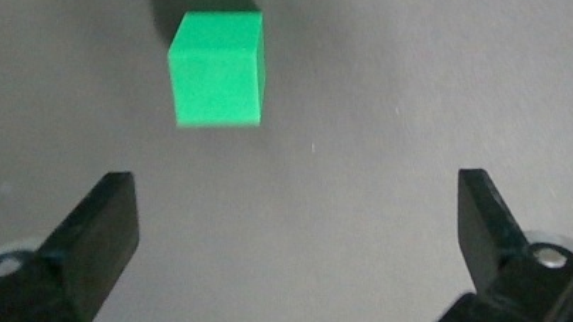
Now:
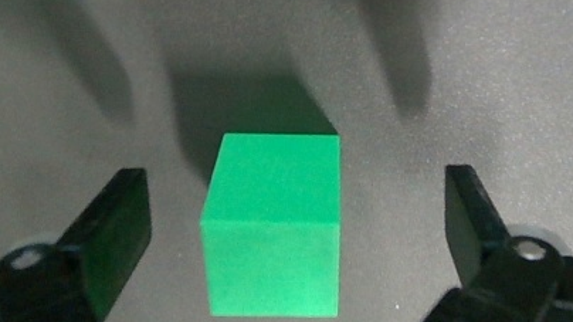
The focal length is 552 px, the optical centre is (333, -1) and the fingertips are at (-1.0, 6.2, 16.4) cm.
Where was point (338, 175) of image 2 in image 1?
[260, 33]
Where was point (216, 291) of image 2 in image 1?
[180, 104]
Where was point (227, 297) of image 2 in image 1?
[188, 109]
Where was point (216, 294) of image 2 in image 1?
[180, 106]
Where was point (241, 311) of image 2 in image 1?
[197, 119]
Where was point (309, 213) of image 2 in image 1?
[239, 46]
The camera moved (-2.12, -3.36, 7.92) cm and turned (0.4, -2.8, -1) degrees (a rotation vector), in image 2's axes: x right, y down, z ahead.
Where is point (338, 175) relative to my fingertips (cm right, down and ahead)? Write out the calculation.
Same point in image 1: (260, 33)
Lens distortion: small
Without the rotation = (260, 33) rotated by (-0.4, 2.8, 1) degrees = (287, 36)
Disparity in y = 36 − 175 = -139 px
Pixels from centre = 36 − (-1) = 37 px
Depth = (focal length × move down − pixels from centre × move ahead) / disparity = (552 × (-3.36) − 37 × 7.92) / (-139) = (-1854.72 − 293.04) / (-139) = -2147.76 / (-139) = 15.5 cm
Right of the camera = (x − centre x) × depth / focal length = (338 − 333) × 15.5 / 552 = 0.1 cm
Down from the camera = (y − centre y) × depth / focal length = (175 − (-1)) × 15.5 / 552 = 4.9 cm
From the fingertips = (right, down, depth) − fingertips = (0.1, 4.9, 15.5) − (-1.0, 6.2, 16.4) = (1.1, -1.3, -0.9) cm
Is that point where the fingertips would close? maybe
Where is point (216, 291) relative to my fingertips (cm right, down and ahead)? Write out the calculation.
Same point in image 1: (180, 104)
Lens distortion: small
Without the rotation = (180, 104) rotated by (-0.4, 2.8, 1) degrees = (207, 104)
Disparity in y = 104 − 291 = -187 px
Pixels from centre = 104 − (-1) = 105 px
Depth = (focal length × move down − pixels from centre × move ahead) / disparity = (552 × (-3.36) − 105 × 7.92) / (-187) = (-1854.72 − 831.6) / (-187) = -2686.32 / (-187) = 14.4 cm
Right of the camera ≈ -3.1 cm
Down from the camera ≈ 7.8 cm
From the fingertips = (right, down, depth) − fingertips = (-3.1, 7.8, 14.4) − (-1.0, 6.2, 16.4) = (-2.1, 1.6, -2.0) cm
Is that point where the fingertips would close? maybe
